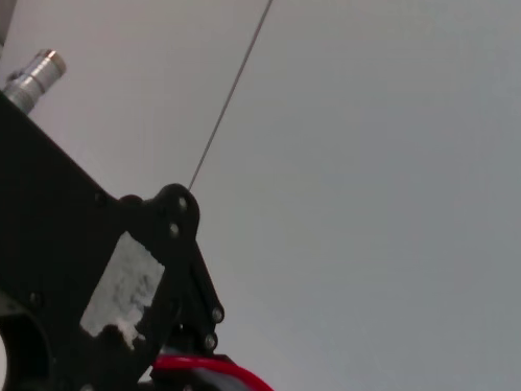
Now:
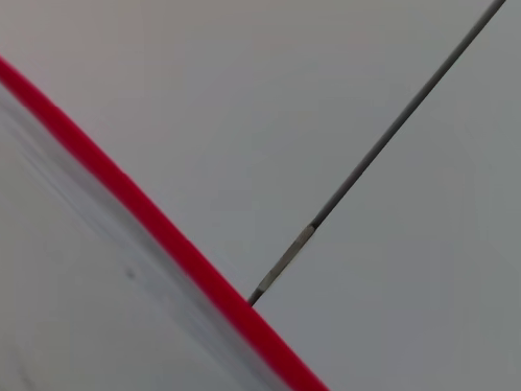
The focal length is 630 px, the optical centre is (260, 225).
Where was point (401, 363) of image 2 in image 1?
out of view
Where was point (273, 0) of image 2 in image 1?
out of view
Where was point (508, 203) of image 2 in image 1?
out of view
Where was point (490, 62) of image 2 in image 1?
out of view
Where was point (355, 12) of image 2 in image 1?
out of view
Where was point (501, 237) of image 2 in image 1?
out of view
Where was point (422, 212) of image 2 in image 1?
out of view
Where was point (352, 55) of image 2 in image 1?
out of view
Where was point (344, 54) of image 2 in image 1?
out of view
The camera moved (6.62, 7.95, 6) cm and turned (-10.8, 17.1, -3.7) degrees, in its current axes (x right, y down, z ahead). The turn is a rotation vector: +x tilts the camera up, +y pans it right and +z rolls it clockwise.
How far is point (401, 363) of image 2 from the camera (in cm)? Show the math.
In image 1: out of view, so can't triangulate
Depth by eye: about 28.4 cm
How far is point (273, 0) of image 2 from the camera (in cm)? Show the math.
In image 1: out of view, so can't triangulate
Depth by eye: about 29.5 cm
